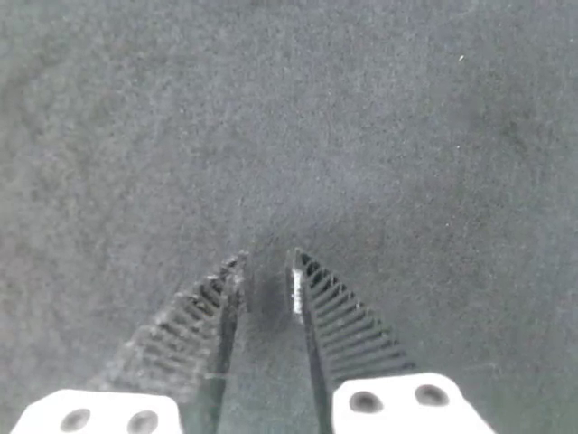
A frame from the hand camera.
> Can you tell how far the surface at (474, 324) is from the camera?
15.1 centimeters
> If you measured straight from the surface at (545, 362) to the surface at (474, 324) with a ruler, what would you get?
3.4 centimeters
> What's the distance from my viewpoint to the surface at (438, 333)?
14.9 centimeters
> Tell me how far into the scene the surface at (348, 48) sits, measured from the camera.
14.1 centimeters
> For this image, determine the depth of the surface at (561, 160).
15.4 centimeters
> Tell me how far into the scene the surface at (446, 353) sits, measured from the camera.
15.0 centimeters
